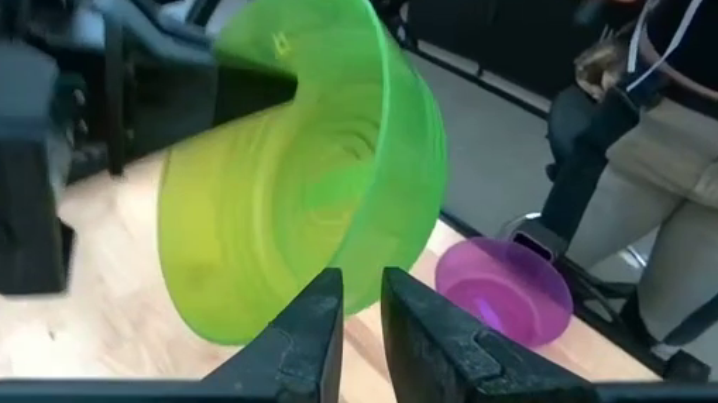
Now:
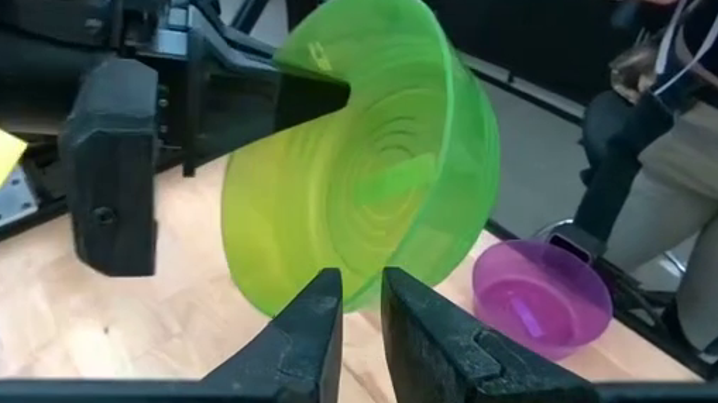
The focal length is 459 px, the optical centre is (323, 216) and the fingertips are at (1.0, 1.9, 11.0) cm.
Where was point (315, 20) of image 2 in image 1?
[252, 9]
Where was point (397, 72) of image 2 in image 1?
[343, 65]
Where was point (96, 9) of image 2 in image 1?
out of view
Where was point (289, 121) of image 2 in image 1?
[228, 118]
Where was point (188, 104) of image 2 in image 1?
[108, 98]
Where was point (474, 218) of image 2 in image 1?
[422, 221]
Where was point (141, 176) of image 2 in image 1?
[34, 187]
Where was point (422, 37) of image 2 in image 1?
[364, 30]
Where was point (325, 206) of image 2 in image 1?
[271, 208]
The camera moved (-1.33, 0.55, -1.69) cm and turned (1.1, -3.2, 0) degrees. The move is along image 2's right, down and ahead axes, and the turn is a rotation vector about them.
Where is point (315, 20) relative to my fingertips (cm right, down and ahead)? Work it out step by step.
Same point in image 1: (252, 9)
Lens distortion: small
Corrected for the turn = (252, 9) rotated by (-1.1, 3.2, 0) degrees = (279, 21)
Shift in x = 279 - 315 = -36 px
Pixels from centre = 279 - 323 = -44 px
Depth = (focal length * move right - pixels from centre * move ahead) / shift = (459 * (-1.33) - (-44) * (-1.69)) / (-36) = (-610.47 - 74.36) / (-36) = -684.83 / (-36) = 19.0 cm
Right of the camera = (x - centre x) * depth / focal length = (315 - 323) * 19.0 / 459 = -0.3 cm
Down from the camera = (y - centre y) * depth / focal length = (20 - 216) * 19.0 / 459 = -8.1 cm
From the fingertips = (right, down, depth) - fingertips = (-0.3, -8.1, 19.0) - (1.0, 1.9, 11.0) = (-1.3, -10.0, 8.0) cm
Is that point where the fingertips would close? no
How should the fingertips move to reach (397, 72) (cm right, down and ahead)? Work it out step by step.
Same point in image 1: (343, 65)
Lens distortion: small
Corrected for the turn = (343, 65) rotated by (-1.1, 3.2, 0) degrees = (369, 74)
Shift in x = 369 - 397 = -28 px
Pixels from centre = 369 - 323 = 46 px
Depth = (focal length * move right - pixels from centre * move ahead) / shift = (459 * (-1.33) - 46 * (-1.69)) / (-28) = (-610.47 - (-77.74)) / (-28) = -532.73 / (-28) = 19.0 cm
Right of the camera = (x - centre x) * depth / focal length = (397 - 323) * 19.0 / 459 = 3.1 cm
Down from the camera = (y - centre y) * depth / focal length = (72 - 216) * 19.0 / 459 = -6.0 cm
From the fingertips = (right, down, depth) - fingertips = (3.1, -6.0, 19.0) - (1.0, 1.9, 11.0) = (2.1, -7.9, 8.0) cm
Is that point where the fingertips would close? no
